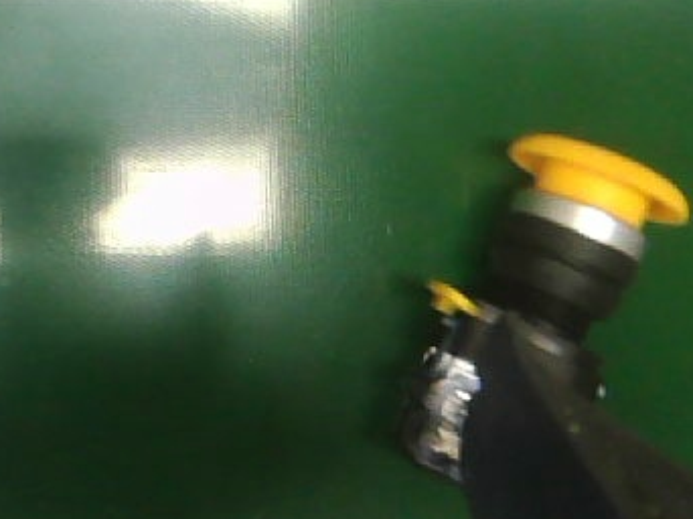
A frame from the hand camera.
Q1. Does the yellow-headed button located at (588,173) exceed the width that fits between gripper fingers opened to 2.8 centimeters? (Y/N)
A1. N

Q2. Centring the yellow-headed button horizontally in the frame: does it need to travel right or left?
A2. Left

